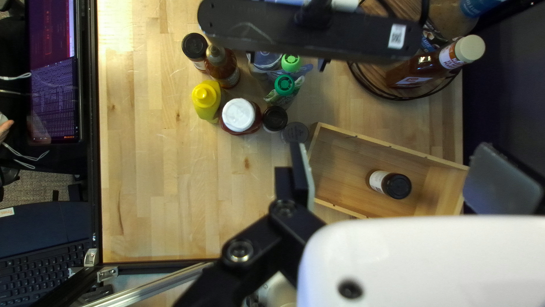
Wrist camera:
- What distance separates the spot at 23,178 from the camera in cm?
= 152.9
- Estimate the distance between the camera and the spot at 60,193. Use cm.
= 152.7
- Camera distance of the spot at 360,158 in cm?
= 62.3
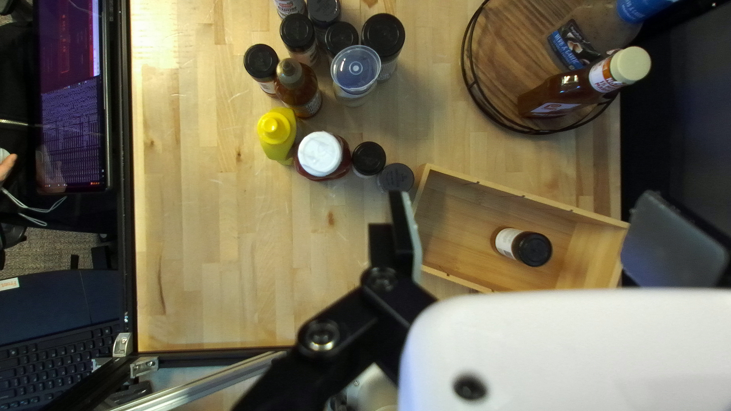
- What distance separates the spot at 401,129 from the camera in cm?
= 62.7
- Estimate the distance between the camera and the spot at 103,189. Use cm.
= 60.5
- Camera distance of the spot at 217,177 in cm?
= 62.2
